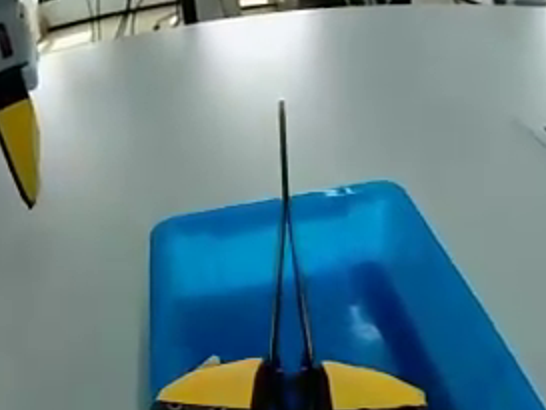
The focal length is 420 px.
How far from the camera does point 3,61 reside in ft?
0.566

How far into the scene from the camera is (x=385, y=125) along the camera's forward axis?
0.352 m

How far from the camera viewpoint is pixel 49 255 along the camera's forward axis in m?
0.255

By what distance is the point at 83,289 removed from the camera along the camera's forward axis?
231 millimetres

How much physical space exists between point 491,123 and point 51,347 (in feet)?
1.253

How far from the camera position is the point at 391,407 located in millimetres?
83

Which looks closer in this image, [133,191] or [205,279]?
[205,279]

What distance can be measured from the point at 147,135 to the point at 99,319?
0.664 ft

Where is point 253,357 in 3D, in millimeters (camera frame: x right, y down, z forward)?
(-10, 72, 191)

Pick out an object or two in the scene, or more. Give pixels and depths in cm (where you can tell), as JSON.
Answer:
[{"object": "tweezers", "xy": [285, 175]}, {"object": "container", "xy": [465, 363], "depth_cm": 14.8}]

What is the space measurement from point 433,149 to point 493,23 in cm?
47.2

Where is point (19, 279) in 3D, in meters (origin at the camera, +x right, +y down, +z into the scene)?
(-0.165, 0.051, 0.238)

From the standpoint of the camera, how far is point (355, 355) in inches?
7.34

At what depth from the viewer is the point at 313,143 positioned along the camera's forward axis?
33.6cm

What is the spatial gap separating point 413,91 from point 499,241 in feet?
0.716

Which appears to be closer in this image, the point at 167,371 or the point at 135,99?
the point at 167,371

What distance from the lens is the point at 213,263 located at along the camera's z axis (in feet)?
0.675

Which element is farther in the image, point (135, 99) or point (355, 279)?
point (135, 99)
